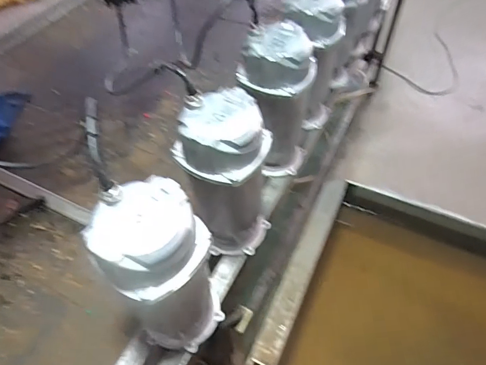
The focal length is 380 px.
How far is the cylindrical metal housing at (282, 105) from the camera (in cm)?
76.1
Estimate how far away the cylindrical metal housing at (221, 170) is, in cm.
64.1
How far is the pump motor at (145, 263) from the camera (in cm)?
53.7
